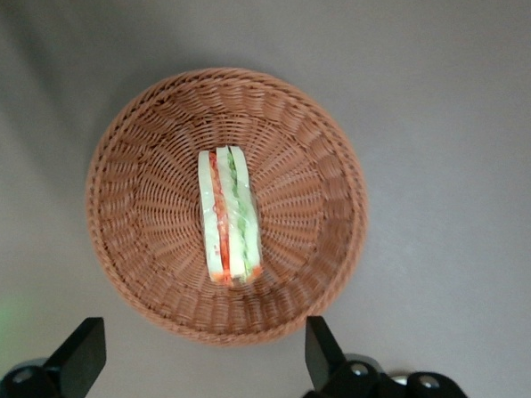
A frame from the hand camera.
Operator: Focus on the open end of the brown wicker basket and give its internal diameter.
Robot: approximately 27 cm
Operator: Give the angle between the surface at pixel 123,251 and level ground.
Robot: approximately 62°
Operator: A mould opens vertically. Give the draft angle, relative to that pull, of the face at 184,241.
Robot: approximately 85°
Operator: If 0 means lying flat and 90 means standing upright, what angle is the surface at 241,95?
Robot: approximately 58°
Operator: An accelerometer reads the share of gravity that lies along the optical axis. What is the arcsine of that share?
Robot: approximately 78°
